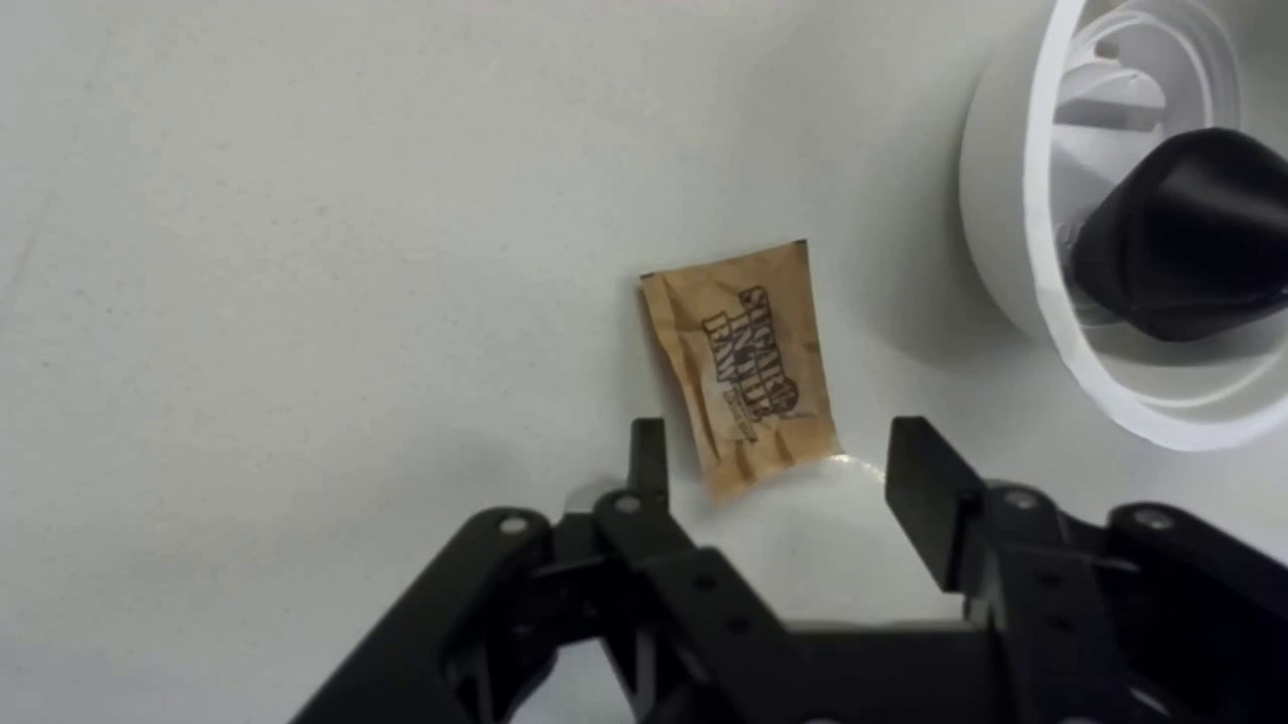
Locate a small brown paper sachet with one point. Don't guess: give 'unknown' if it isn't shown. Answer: <751, 368>
